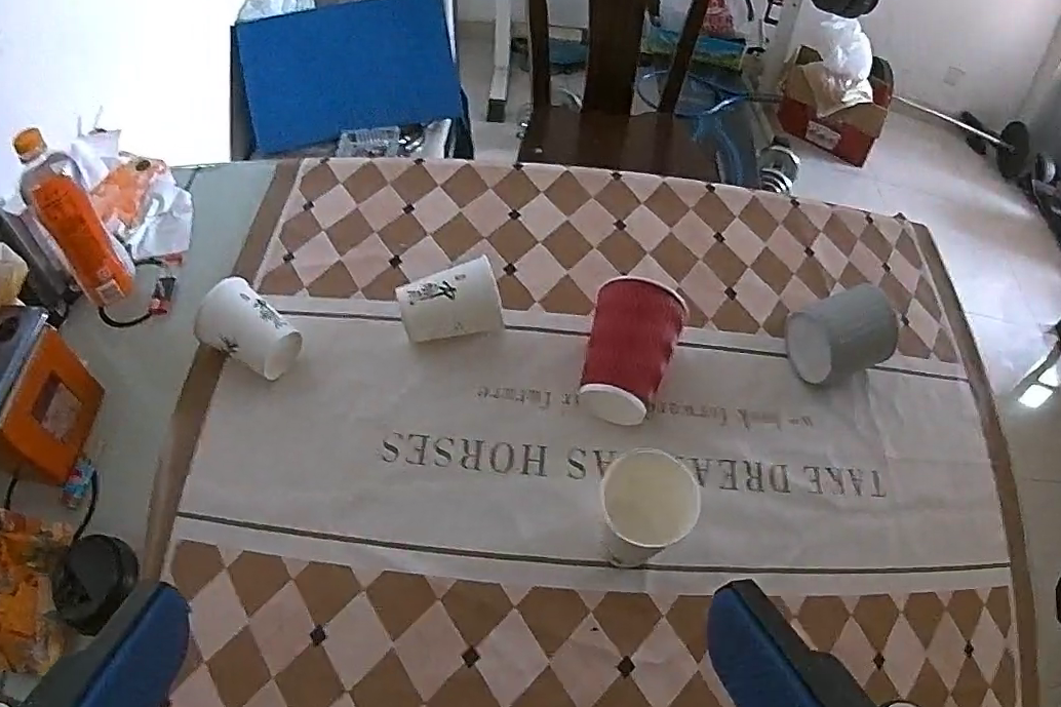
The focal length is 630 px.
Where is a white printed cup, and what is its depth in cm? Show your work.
Location: (237, 321)
Opposite edges: (227, 353), (272, 305)
Size in the image = √((272 − 227)² + (353 − 305)²) = 66 px
Real size ≈ 6.2 cm
Distance from the camera = focal length × real size / size in the image = 630 × 6.2 / 66 = 59.2 cm
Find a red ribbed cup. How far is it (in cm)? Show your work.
Location: (631, 340)
Opposite edges: (600, 417), (651, 281)
Size in the image = √((651 − 600)² + (417 − 281)²) = 145 px
Real size ≈ 12.8 cm
Distance from the camera = focal length × real size / size in the image = 630 × 12.8 / 145 = 55.6 cm
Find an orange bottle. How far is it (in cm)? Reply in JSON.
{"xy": [49, 183], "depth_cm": 50.2}
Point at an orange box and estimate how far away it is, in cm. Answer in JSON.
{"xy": [49, 414], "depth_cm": 51.0}
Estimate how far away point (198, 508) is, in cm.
53.1
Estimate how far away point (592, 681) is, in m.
0.443
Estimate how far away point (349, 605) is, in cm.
48.4
